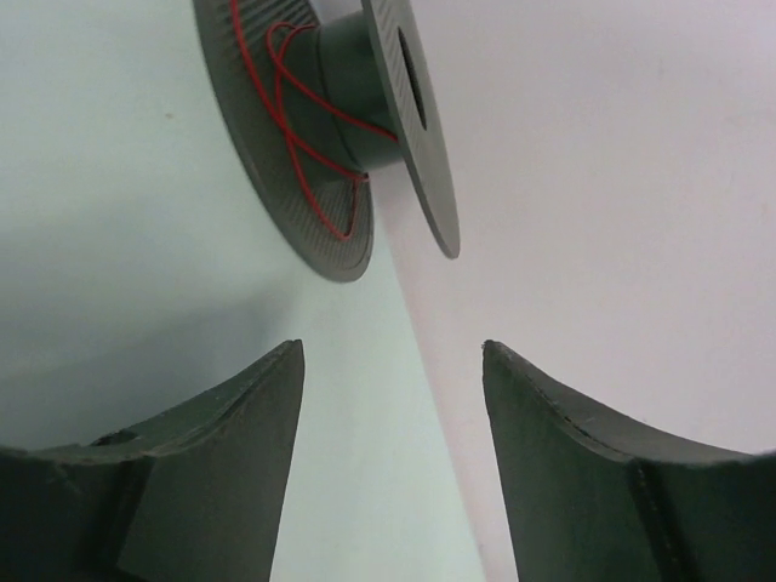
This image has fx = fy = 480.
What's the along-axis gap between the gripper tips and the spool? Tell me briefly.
About 154 millimetres.
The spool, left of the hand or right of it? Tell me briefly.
Left, as far as I can tell.
